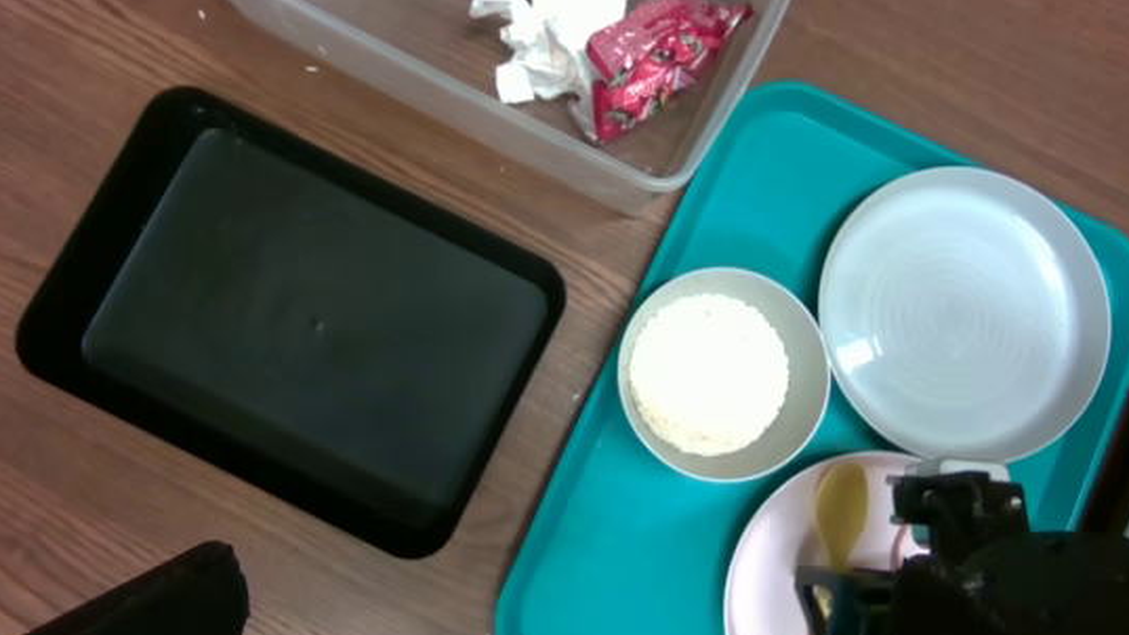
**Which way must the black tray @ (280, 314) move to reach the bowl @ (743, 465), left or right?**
right

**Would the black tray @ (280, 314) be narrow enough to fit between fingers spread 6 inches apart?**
no

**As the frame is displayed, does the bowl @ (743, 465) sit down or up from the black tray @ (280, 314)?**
down

